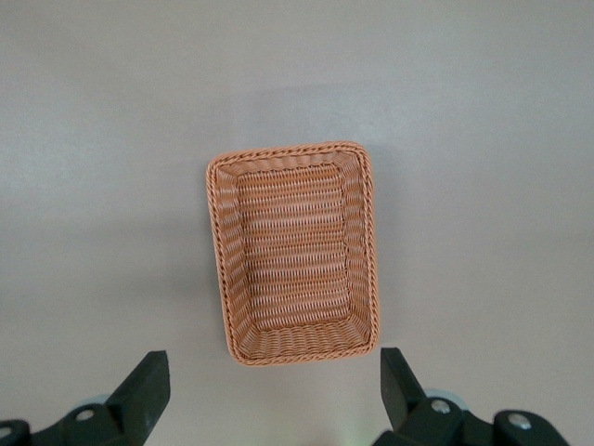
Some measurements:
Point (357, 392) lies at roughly 659 millimeters from the camera.
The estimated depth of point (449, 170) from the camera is 594 millimeters.
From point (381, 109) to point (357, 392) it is 503 millimeters.
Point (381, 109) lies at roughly 576 millimeters from the camera.
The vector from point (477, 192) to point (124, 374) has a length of 698 millimeters.
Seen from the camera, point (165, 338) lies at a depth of 638 millimeters.
